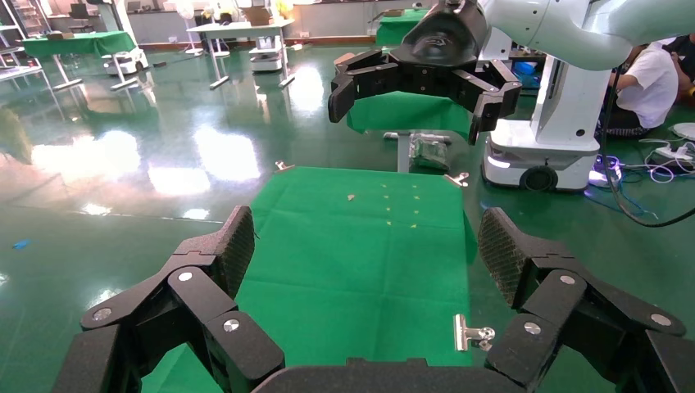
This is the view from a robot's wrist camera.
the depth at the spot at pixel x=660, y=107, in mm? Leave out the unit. 2326
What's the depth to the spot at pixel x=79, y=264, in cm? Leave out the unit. 174.4
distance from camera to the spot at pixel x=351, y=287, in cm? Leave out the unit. 71.4
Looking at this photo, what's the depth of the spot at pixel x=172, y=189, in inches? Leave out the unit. 91.3
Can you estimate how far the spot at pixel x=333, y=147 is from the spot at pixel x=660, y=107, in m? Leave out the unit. 2.245
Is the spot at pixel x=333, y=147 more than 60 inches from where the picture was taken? Yes.
